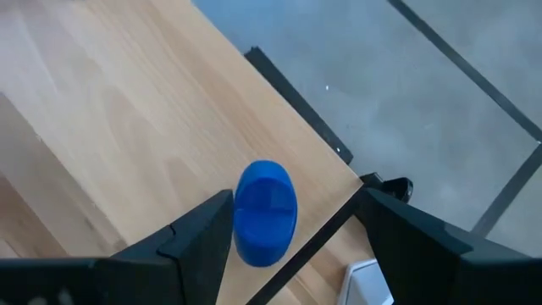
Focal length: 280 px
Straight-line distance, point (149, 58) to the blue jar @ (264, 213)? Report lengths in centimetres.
Straight line: 21.0 cm.
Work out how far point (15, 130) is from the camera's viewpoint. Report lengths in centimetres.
37.8 cm from the camera.
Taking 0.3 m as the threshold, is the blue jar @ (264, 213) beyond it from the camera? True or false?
false
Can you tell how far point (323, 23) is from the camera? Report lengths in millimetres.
1505 mm, roughly.
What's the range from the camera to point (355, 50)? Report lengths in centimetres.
Roughly 148.8 cm from the viewpoint.
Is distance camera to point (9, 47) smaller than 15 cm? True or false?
false
